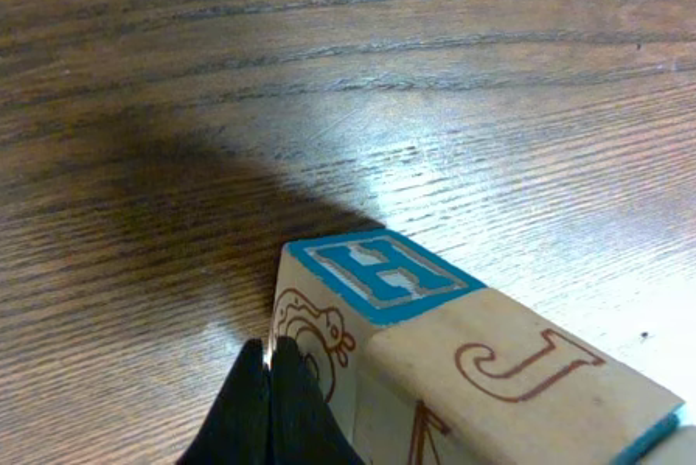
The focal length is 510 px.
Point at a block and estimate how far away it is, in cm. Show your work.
Pixel: (538, 402)
Edges: (360, 374), (644, 377)
Size in pixels = √((644 - 360)² + (377 - 374)²) = 284 px
Real size ≈ 4.1 cm
Distance = focal length × real size / size in pixels = 510 × 4.1 / 284 = 7.4 cm
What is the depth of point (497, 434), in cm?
6.3
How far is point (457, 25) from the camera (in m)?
0.106
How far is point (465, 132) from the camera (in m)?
0.117
